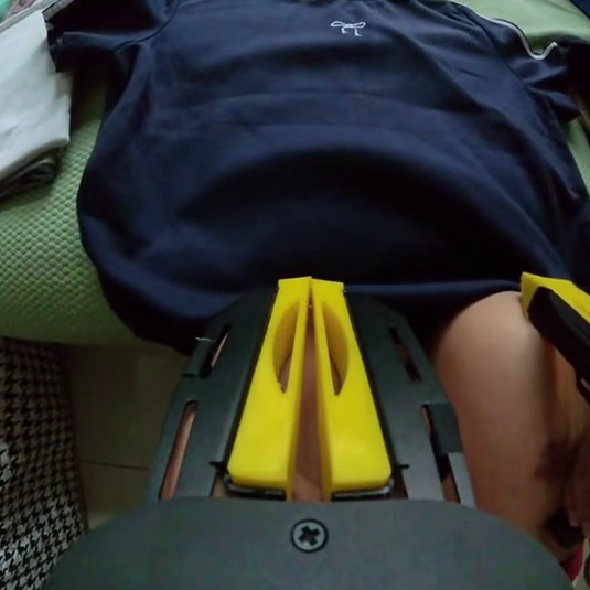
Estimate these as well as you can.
Q: Please estimate how far the surface at x=167, y=184 lies from the surface at x=397, y=293.
A: Roughly 0.211 metres.
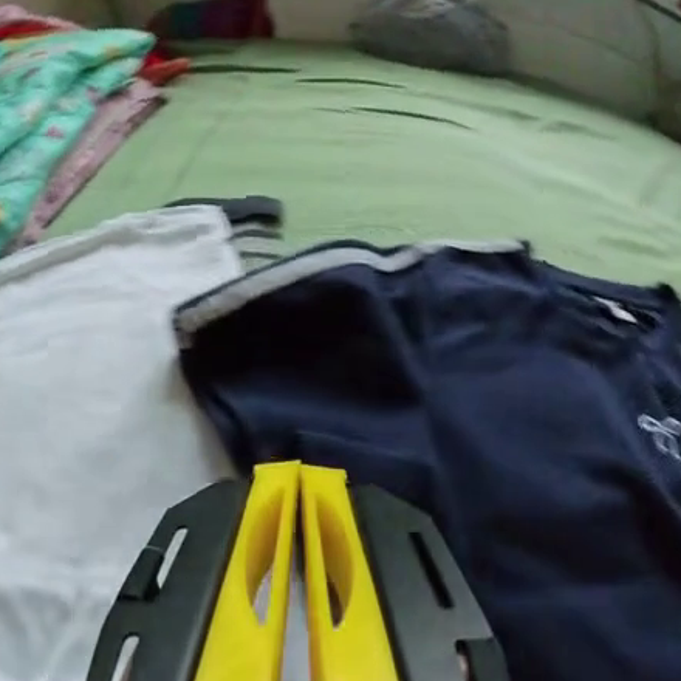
Q: Please estimate how far the surface at x=415, y=418 lies from the surface at x=485, y=443.
A: Roughly 0.051 metres.
